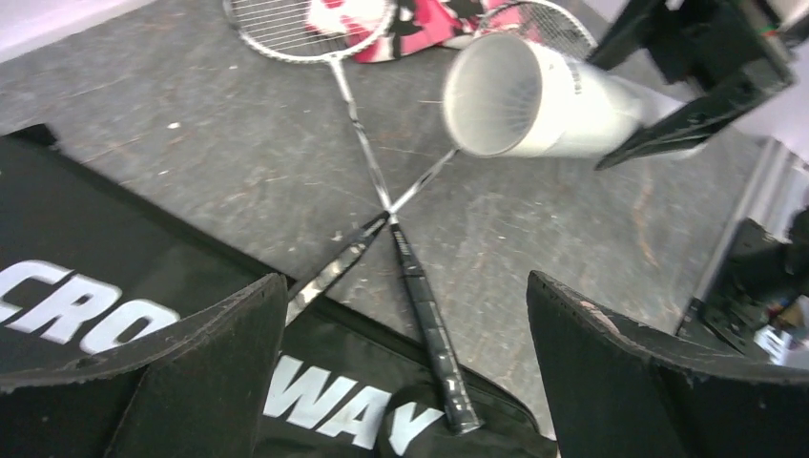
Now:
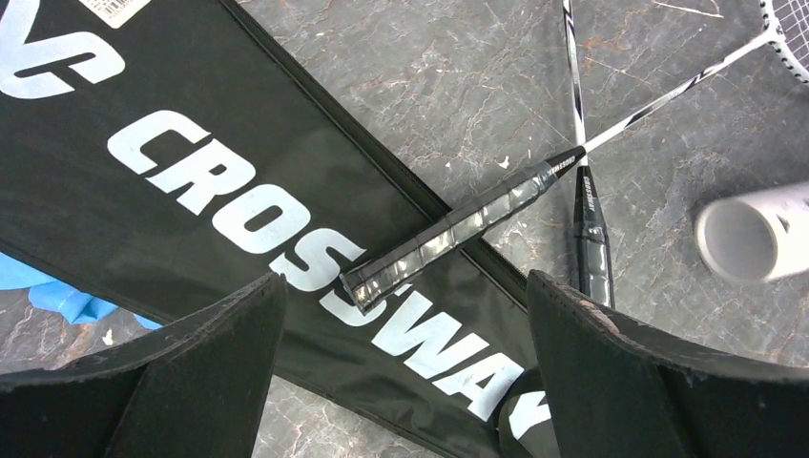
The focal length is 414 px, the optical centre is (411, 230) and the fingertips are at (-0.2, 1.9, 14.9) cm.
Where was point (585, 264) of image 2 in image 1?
[413, 296]
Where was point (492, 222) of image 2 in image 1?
[330, 283]
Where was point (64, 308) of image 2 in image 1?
out of view
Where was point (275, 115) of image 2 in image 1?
[131, 244]
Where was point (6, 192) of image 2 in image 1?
out of view
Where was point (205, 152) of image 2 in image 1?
[67, 288]
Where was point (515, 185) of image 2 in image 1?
[342, 250]
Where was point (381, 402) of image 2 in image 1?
out of view
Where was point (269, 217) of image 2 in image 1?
[137, 328]
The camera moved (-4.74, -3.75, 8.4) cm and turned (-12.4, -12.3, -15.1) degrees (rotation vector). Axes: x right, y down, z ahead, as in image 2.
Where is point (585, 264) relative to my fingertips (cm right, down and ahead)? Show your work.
Match in image 1: (413, 296)
Lens distortion: small
With the camera's turn undone = (413, 296) rotated by (12.4, 12.3, 15.1) degrees = (496, 217)
Shift in x = 496 - 585 = -89 px
Pixels from centre = 496 - 411 = 85 px
Depth = (focal length * move right - pixels from centre * move ahead) / shift = (414 * (-4.74) - 85 * 8.4) / (-89) = (-1962.36 - 714) / (-89) = -2676.36 / (-89) = 30.1 cm
Right of the camera = (x - centre x) * depth / focal length = (585 - 411) * 30.1 / 414 = 12.7 cm
Down from the camera = (y - centre y) * depth / focal length = (264 - 230) * 30.1 / 414 = 2.5 cm
Offset = (right, down, depth) - fingertips = (12.7, 2.5, 30.1) - (-0.2, 1.9, 14.9) = (12.9, 0.6, 15.2) cm
If I closed now, would that point be between the fingertips? no
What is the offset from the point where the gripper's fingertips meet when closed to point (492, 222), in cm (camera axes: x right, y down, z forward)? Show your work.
Match in image 1: (330, 283)
Lens distortion: small
With the camera's turn undone = (330, 283) rotated by (12.4, 12.3, 15.1) degrees = (420, 183)
Shift in x = 420 - 492 = -72 px
Pixels from centre = 420 - 411 = 9 px
Depth = (focal length * move right - pixels from centre * move ahead) / shift = (414 * (-4.74) - 9 * 8.4) / (-72) = (-1962.36 - 75.6) / (-72) = -2037.96 / (-72) = 28.3 cm
Right of the camera = (x - centre x) * depth / focal length = (492 - 411) * 28.3 / 414 = 5.5 cm
Down from the camera = (y - centre y) * depth / focal length = (222 - 230) * 28.3 / 414 = -0.5 cm
Offset = (right, down, depth) - fingertips = (5.5, -0.5, 28.3) - (-0.2, 1.9, 14.9) = (5.7, -2.4, 13.4) cm
If I closed now, would that point be between the fingertips? no
